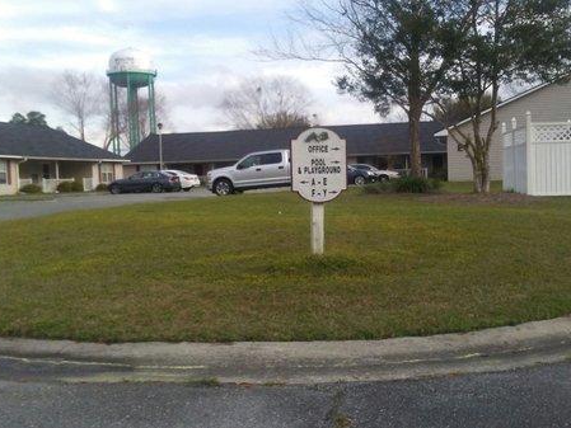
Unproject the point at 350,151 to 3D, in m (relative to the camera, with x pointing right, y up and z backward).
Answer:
(5.04, 4.84, -52.68)

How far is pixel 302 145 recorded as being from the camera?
759 cm

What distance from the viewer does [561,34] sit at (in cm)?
1753

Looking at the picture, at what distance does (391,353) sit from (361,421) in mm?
1298

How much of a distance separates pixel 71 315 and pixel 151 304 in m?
0.73

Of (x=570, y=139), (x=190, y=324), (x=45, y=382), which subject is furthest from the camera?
(x=570, y=139)

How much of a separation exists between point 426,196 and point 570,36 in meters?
5.76

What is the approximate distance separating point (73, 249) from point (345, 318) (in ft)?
16.8

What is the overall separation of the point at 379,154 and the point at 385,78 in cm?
3160

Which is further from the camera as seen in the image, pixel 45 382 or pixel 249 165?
pixel 249 165

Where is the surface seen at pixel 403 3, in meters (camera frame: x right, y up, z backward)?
(3.23, 5.77, -18.46)

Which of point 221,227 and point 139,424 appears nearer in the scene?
point 139,424

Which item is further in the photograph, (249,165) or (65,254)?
(249,165)

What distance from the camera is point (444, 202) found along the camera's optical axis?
16380 millimetres

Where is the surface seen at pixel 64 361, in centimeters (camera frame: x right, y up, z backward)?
(-173, -116, -545)

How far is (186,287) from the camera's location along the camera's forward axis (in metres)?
7.19

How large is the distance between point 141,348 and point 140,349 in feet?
0.09

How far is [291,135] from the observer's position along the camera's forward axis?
54018 millimetres

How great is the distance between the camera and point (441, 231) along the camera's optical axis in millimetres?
10170

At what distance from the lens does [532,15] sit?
17.4m

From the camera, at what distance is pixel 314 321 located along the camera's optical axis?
5948mm

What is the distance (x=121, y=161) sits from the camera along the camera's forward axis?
2160 inches

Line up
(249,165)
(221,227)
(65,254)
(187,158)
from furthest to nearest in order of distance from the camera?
1. (187,158)
2. (249,165)
3. (221,227)
4. (65,254)
